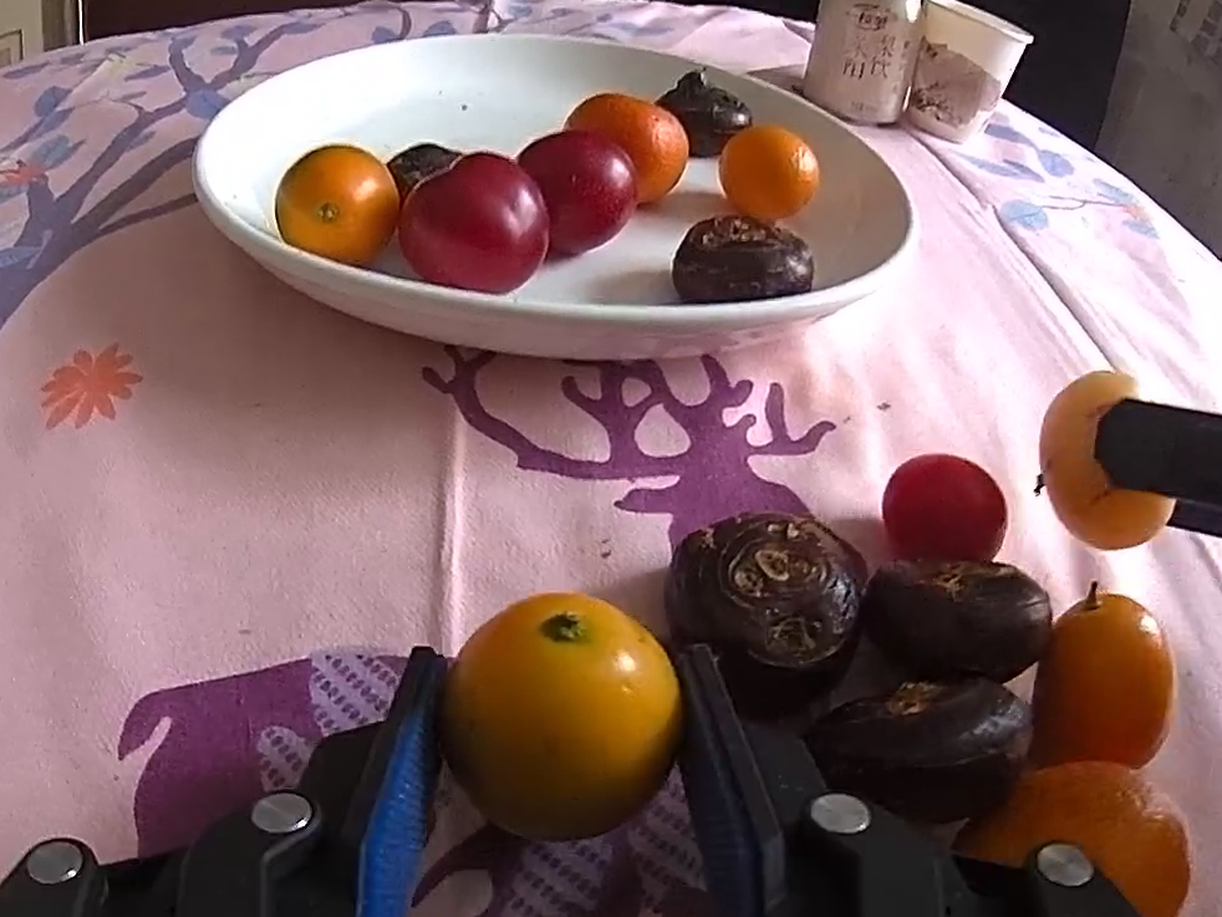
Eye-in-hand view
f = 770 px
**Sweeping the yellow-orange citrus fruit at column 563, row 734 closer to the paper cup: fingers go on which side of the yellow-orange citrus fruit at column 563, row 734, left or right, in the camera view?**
Left.

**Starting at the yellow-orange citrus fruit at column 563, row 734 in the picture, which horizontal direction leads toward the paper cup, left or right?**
Right.

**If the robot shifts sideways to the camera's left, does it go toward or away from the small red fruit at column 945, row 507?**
Away from.

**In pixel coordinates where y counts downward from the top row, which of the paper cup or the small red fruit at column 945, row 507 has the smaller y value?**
The paper cup.

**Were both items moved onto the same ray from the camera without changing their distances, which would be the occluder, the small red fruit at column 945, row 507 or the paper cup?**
The small red fruit.

